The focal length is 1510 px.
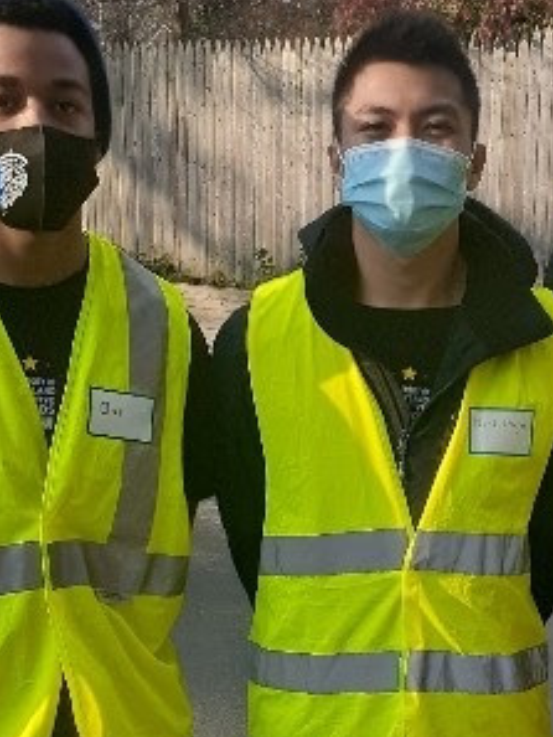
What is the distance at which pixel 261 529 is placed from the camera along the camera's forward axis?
2.41 m

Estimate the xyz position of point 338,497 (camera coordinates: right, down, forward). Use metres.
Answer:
(0.10, 0.20, 2.31)

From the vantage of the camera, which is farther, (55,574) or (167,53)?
(167,53)

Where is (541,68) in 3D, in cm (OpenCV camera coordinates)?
(181, -203, 1040)

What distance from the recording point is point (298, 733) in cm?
233

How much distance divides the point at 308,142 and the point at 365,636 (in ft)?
32.3

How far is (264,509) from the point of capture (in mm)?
2394

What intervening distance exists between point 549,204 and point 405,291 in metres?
8.32

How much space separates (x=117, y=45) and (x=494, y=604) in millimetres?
12008

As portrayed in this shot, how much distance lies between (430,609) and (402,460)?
24 cm

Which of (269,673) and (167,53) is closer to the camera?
(269,673)

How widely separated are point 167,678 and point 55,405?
46 centimetres

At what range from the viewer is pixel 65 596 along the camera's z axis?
220 cm

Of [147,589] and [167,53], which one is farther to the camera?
[167,53]

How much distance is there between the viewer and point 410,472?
7.61 ft

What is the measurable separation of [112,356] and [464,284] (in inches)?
22.8

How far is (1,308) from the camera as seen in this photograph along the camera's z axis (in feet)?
7.42

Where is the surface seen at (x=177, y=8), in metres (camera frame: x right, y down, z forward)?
(-1.63, -6.00, 26.26)

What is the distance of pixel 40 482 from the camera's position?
2.19 m

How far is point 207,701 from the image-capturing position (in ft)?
17.6

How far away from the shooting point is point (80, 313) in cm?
229
